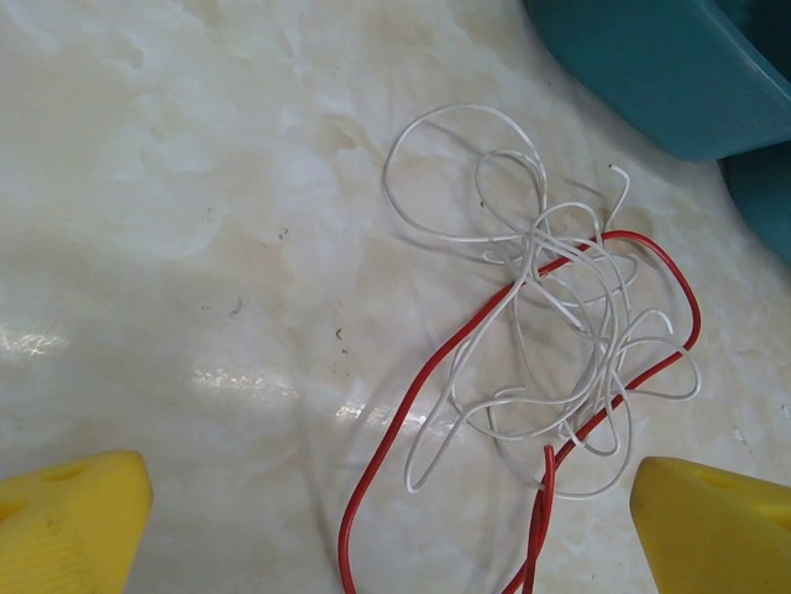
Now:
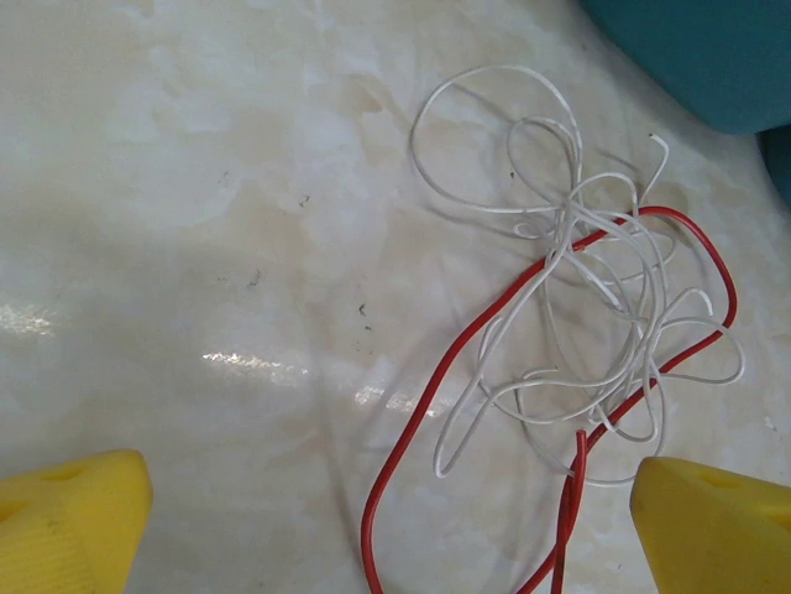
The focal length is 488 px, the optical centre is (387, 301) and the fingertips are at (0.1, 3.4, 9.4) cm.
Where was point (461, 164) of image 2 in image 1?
[432, 195]
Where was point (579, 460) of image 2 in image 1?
[548, 475]
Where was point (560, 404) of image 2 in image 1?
[530, 420]
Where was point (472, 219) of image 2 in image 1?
[443, 247]
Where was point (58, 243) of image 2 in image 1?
[52, 277]
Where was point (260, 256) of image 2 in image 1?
[241, 286]
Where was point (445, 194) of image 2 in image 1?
[416, 226]
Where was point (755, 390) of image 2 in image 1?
[723, 403]
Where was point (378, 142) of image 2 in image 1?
[353, 177]
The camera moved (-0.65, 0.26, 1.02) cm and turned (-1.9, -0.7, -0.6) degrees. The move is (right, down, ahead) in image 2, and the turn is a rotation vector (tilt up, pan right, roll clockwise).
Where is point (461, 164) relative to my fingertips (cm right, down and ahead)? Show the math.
In image 1: (432, 195)
Lens distortion: small
With the camera's turn undone = (432, 195) rotated by (1.9, 0.7, 0.6) degrees = (440, 178)
Shift in x = 440 - 461 = -21 px
Pixels from centre = 440 - 387 = 53 px
Depth = (focal length * move right - pixels from centre * move ahead) / shift = (488 * (-0.65) - 53 * 1.02) / (-21) = (-317.2 - 54.06) / (-21) = -371.26 / (-21) = 17.7 cm
Right of the camera = (x - centre x) * depth / focal length = (461 - 387) * 17.7 / 488 = 2.7 cm
Down from the camera = (y - centre y) * depth / focal length = (164 - 301) * 17.7 / 488 = -5.0 cm
Offset = (right, down, depth) - fingertips = (2.7, -5.0, 17.7) - (0.1, 3.4, 9.4) = (2.6, -8.4, 8.3) cm
Would the fingertips close on that exact spot? no
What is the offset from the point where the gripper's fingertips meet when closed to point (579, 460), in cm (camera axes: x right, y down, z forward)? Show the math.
In image 1: (548, 475)
Lens distortion: small
With the camera's turn undone = (548, 475) rotated by (1.9, 0.7, 0.6) degrees = (551, 459)
Shift in x = 551 - 579 = -28 px
Pixels from centre = 551 - 387 = 164 px
Depth = (focal length * move right - pixels from centre * move ahead) / shift = (488 * (-0.65) - 164 * 1.02) / (-28) = (-317.2 - 167.28) / (-28) = -484.48 / (-28) = 17.3 cm
Right of the camera = (x - centre x) * depth / focal length = (579 - 387) * 17.3 / 488 = 6.8 cm
Down from the camera = (y - centre y) * depth / focal length = (460 - 301) * 17.3 / 488 = 5.6 cm
Offset = (right, down, depth) - fingertips = (6.8, 5.6, 17.3) - (0.1, 3.4, 9.4) = (6.7, 2.2, 7.9) cm
Would the fingertips close on that exact spot? no
